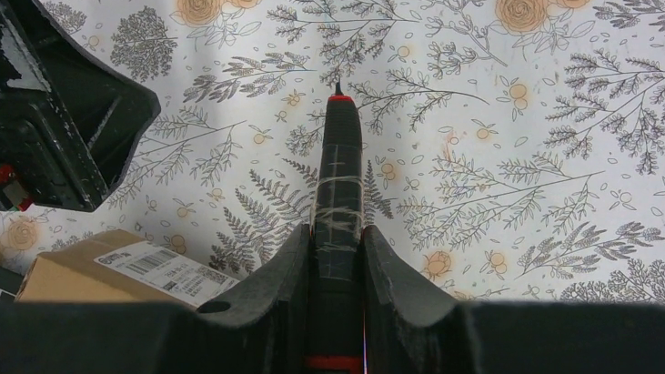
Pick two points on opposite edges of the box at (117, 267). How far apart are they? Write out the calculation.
Actual span ≈ 11.5 cm
Edge pixels: (32, 264), (220, 272)
Span in pixels = √((220 - 32)² + (272 - 264)²) = 188 px
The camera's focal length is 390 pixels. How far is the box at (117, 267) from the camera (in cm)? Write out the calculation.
Depth = focal length · actual span / span in pixels = 390 · 11.5 / 188 = 23.9 cm
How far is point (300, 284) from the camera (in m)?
0.10
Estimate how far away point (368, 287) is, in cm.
11.4
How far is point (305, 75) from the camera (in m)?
0.32
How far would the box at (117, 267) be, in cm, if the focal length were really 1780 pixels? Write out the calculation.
Depth = focal length · actual span / span in pixels = 1780 · 11.5 / 188 = 108.9 cm
